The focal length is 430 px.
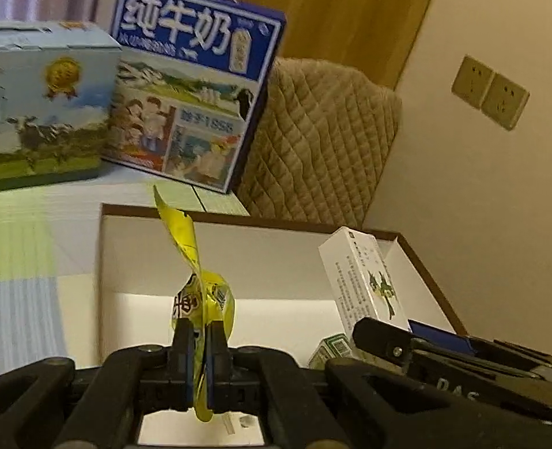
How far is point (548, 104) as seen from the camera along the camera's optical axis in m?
0.69

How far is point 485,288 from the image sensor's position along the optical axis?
0.84 metres

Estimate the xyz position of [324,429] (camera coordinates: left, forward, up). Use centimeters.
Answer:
(-0.9, 6.8, -3.5)

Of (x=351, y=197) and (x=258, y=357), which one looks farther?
(x=351, y=197)

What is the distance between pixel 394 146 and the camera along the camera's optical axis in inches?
39.56

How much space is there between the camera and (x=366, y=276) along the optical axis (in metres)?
0.26

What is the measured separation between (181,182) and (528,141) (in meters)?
0.67

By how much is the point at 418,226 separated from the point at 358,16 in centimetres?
48.3

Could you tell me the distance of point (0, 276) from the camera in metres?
0.39

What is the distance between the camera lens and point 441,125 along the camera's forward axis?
0.90 metres

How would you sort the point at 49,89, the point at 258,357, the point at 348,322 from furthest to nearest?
the point at 49,89 > the point at 348,322 > the point at 258,357

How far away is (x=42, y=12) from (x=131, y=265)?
1.15 m

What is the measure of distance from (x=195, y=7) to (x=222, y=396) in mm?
527

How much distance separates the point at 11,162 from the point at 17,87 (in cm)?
10.6

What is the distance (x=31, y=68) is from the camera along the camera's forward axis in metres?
0.41

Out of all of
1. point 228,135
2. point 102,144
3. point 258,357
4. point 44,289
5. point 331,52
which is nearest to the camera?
point 258,357

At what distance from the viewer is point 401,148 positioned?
0.99 m

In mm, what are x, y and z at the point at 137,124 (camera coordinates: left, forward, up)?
(199, 593, 147)

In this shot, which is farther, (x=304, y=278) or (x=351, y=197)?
(x=351, y=197)

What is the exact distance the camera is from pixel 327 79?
78.6 cm

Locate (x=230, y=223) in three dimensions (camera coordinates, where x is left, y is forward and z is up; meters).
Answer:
(0.045, 0.421, 0.001)

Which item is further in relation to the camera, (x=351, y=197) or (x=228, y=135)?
(x=351, y=197)

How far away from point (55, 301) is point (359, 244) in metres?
0.31
